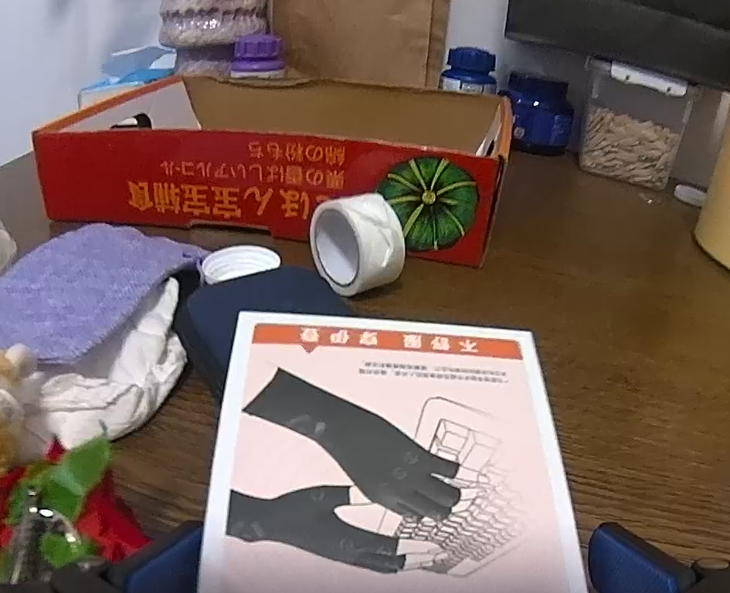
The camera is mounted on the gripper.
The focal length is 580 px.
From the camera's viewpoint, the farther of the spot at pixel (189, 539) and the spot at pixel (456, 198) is the spot at pixel (456, 198).
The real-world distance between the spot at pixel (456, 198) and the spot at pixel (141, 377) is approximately 19 cm.
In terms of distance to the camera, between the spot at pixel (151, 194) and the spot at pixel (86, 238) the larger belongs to the spot at pixel (151, 194).
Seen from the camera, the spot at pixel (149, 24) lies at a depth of 75 cm.
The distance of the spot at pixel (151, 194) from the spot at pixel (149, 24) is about 55 cm.
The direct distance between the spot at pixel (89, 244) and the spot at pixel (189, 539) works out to 22 cm.
